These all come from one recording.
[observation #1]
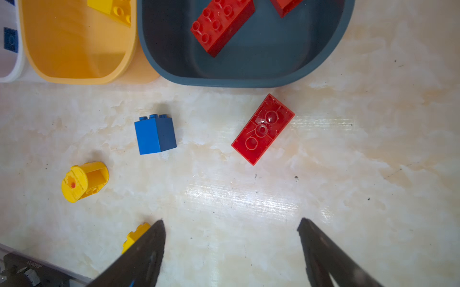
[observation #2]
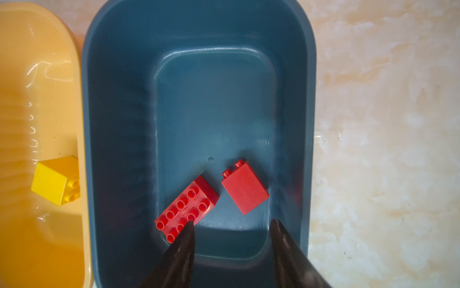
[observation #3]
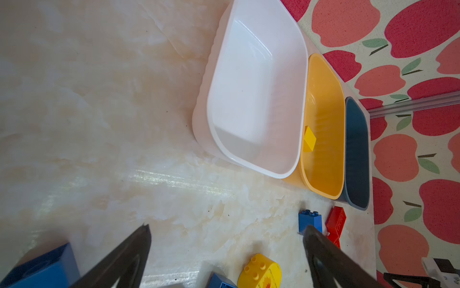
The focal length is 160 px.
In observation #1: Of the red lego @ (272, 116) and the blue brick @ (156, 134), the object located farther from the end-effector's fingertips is the blue brick.
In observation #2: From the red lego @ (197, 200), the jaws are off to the right as seen in the photo.
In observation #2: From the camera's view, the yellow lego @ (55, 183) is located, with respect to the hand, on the left.
